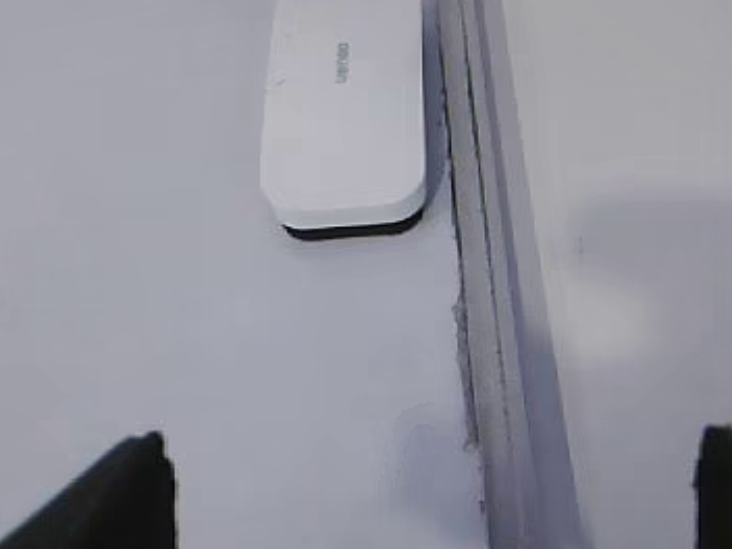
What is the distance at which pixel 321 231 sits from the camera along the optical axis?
39.0cm

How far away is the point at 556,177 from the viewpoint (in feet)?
1.31

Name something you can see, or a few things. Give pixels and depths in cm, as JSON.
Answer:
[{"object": "eraser", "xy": [346, 102], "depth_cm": 39.7}]

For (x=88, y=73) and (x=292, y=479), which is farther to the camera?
(x=88, y=73)

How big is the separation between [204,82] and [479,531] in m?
0.24

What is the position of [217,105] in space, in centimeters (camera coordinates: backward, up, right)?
(-44.5, 7.3, -6.3)

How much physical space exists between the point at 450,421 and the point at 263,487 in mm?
65

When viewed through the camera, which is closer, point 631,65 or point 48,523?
point 48,523

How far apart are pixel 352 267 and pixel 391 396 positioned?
0.06 m

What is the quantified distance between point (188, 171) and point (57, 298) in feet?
0.24

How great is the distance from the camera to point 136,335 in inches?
14.91

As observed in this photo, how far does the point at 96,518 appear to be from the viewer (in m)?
0.10

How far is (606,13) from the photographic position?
1.484 ft

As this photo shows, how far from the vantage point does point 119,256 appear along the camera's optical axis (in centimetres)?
40.2

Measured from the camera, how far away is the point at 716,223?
377mm

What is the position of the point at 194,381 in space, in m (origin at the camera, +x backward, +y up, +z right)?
(-0.364, -0.038, -0.060)

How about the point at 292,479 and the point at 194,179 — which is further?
the point at 194,179

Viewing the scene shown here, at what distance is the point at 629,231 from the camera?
1.246ft
